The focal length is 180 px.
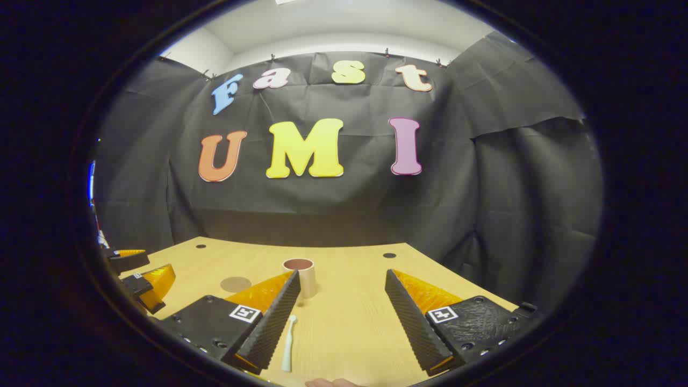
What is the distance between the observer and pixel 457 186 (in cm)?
70.2

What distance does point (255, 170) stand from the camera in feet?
2.447

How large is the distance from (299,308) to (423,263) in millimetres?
445

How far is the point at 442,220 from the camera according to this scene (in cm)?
73.8

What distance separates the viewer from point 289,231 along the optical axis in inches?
29.93

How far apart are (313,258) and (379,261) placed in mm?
253

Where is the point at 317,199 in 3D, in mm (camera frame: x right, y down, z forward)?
(-124, 9, 751)

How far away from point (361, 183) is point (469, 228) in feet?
2.002

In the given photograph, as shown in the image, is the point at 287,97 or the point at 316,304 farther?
the point at 287,97

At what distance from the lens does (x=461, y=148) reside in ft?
2.245

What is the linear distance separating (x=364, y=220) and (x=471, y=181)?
57.8 centimetres

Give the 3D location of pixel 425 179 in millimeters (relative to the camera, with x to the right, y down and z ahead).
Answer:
(375, -99, 735)

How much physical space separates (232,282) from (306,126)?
80.3 centimetres

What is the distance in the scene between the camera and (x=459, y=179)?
0.697 meters

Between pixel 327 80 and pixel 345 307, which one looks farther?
pixel 327 80

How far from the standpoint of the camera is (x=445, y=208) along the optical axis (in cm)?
72.9

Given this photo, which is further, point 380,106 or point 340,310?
point 380,106

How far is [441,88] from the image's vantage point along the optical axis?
0.675 metres

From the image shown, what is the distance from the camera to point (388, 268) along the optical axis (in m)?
0.517

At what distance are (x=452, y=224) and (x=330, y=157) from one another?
699mm

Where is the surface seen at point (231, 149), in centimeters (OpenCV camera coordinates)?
(-61.3, -29.5, 74.6)
